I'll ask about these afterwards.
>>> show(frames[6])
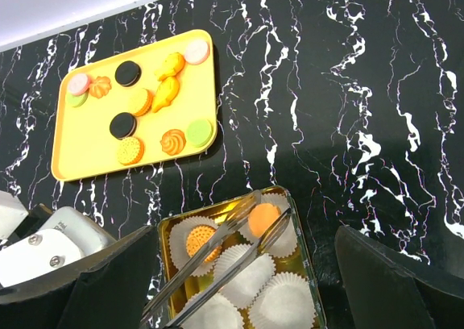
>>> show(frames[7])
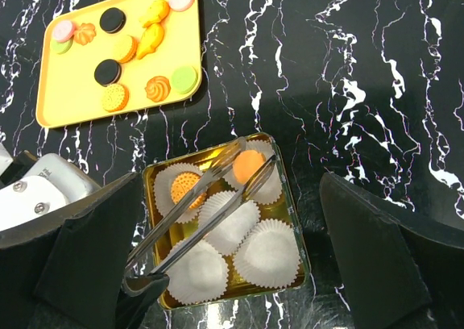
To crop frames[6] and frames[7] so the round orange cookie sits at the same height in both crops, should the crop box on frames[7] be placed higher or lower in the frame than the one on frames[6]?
higher
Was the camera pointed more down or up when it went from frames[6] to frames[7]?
down
